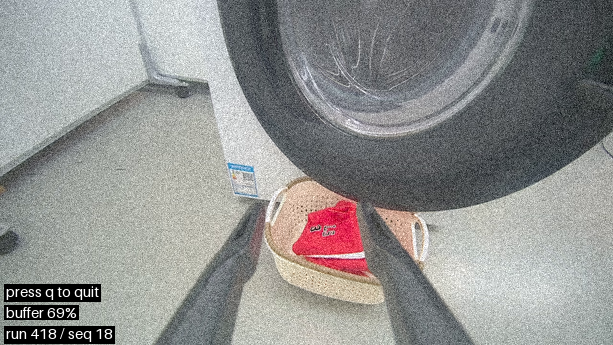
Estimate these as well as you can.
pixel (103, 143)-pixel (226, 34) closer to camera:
Pixel (226, 34).
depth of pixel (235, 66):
0.41 m.
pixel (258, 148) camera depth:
0.53 m.
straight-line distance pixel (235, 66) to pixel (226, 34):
0.05 m.
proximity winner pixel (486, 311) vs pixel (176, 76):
Pixel (486, 311).
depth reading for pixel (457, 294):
0.51 m.
